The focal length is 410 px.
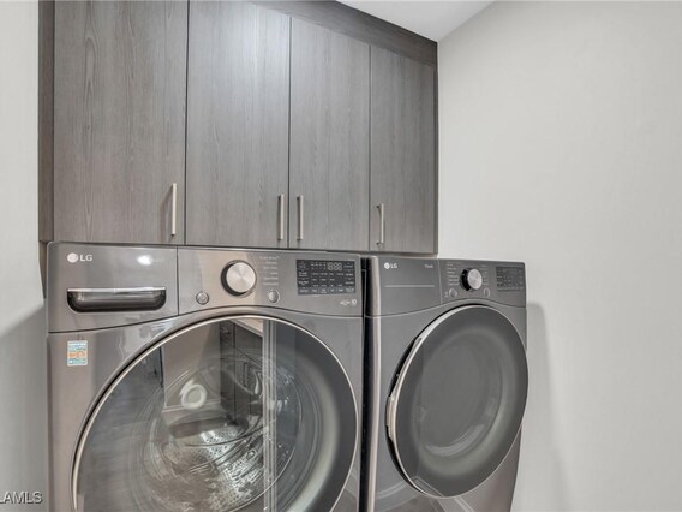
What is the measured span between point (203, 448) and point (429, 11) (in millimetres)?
1696

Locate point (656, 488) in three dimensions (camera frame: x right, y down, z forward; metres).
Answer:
(0.83, 0.61, 1.08)

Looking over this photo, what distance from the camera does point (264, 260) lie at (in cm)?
95

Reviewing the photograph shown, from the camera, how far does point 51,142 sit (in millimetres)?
1098

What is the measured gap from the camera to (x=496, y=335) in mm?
1256

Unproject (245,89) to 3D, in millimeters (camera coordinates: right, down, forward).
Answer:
(-319, -556, 1388)

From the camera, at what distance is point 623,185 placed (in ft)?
3.86

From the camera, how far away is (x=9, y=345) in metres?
1.17

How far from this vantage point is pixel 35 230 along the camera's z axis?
1217 mm

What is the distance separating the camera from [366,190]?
1629 millimetres

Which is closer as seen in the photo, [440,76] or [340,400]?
[340,400]

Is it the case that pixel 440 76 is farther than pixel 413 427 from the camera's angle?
Yes

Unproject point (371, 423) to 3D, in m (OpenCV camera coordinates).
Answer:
(0.08, 0.43, 1.06)

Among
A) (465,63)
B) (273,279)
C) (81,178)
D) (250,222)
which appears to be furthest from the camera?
(465,63)

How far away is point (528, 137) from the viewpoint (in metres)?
1.46

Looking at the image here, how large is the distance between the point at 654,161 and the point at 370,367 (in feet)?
3.09

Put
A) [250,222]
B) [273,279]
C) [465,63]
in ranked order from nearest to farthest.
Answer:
[273,279] < [250,222] < [465,63]

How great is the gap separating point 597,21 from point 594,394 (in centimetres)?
113

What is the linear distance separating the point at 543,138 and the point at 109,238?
140 cm

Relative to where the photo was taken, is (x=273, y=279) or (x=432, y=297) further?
(x=432, y=297)

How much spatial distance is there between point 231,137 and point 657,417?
57.8 inches

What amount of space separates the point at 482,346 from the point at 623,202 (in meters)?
0.57

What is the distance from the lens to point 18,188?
1188 millimetres
